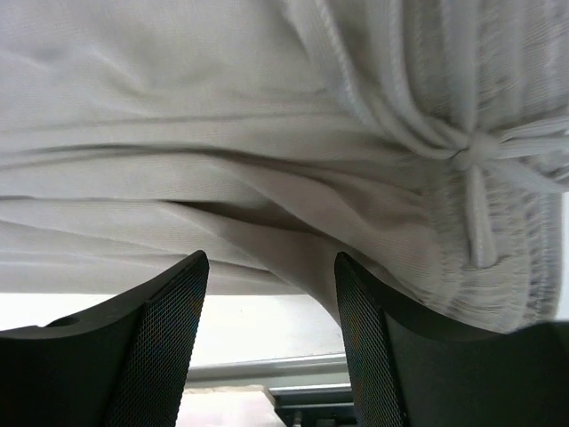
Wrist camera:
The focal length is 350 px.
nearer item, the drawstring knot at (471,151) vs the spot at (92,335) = The spot at (92,335).
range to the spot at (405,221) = 14.2 centimeters.
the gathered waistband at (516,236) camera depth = 13.8 centimeters.
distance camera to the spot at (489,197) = 13.2 centimeters.
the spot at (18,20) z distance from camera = 11.7 centimeters.
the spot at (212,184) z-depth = 14.9 centimeters.
